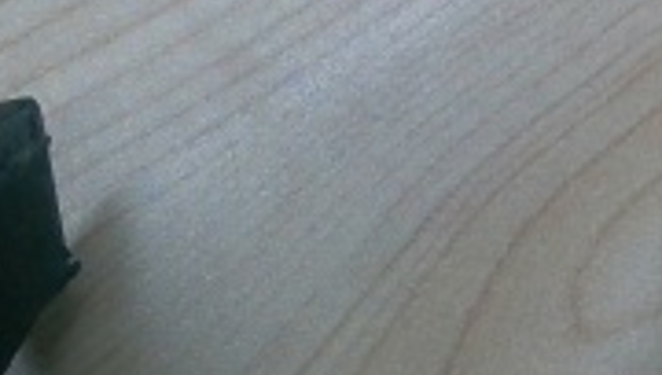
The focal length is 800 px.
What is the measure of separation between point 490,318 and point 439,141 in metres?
0.03

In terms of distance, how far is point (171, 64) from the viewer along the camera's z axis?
4.75 inches

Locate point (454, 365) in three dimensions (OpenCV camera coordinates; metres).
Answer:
(0.016, 0.023, 0.104)

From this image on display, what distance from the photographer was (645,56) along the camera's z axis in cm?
11.7

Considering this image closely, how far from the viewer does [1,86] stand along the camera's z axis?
0.12 m

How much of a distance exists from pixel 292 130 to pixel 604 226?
0.05 meters

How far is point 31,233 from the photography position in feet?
0.28

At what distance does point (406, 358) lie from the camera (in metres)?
0.10

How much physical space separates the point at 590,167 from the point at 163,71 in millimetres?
64

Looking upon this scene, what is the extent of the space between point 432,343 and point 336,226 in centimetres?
2.1

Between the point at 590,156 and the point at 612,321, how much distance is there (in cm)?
2.4

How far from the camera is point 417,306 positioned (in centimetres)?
10.7

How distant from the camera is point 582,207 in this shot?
110 mm

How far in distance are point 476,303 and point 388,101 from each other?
0.03 m

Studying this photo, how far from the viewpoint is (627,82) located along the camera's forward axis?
11.6cm

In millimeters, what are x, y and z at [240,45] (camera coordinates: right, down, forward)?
(-13, -22, 121)

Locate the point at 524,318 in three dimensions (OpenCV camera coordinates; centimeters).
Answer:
(2.6, 1.7, 10.5)

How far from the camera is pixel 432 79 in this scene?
0.12 metres
